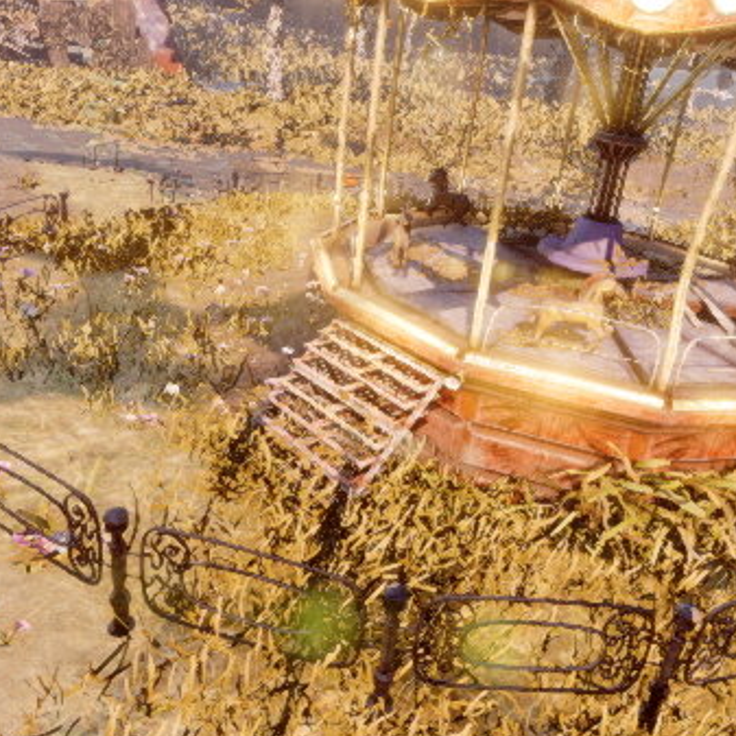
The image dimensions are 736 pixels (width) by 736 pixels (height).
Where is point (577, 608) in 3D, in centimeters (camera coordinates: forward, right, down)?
(644, 200, 225)

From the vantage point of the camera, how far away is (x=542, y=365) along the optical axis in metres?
7.00

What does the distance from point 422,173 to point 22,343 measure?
19.9 metres

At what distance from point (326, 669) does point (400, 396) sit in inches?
118

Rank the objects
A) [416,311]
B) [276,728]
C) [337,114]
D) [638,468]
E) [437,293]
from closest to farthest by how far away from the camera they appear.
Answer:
[276,728], [638,468], [416,311], [437,293], [337,114]

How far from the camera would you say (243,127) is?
84.8 feet

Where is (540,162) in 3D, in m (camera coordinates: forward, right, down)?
(26.95, 6.97, -8.23)

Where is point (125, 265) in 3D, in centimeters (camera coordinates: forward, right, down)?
(1198, -384, -170)

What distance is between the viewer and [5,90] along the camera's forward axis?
28725 mm

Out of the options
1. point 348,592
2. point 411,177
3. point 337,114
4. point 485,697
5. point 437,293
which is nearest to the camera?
point 485,697

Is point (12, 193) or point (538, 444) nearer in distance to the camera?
point (538, 444)

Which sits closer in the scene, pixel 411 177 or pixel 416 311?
pixel 416 311

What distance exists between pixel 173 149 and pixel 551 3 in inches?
808

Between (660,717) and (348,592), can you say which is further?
(348,592)

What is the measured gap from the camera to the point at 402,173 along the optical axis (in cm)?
2590

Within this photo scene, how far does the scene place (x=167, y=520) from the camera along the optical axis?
6498mm

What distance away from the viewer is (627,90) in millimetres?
8711

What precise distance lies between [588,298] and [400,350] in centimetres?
215

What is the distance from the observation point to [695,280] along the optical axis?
430 inches

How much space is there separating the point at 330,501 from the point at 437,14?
829cm

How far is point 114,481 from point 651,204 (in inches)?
936

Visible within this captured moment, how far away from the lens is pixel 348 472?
739 centimetres

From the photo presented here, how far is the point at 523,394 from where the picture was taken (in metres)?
6.94
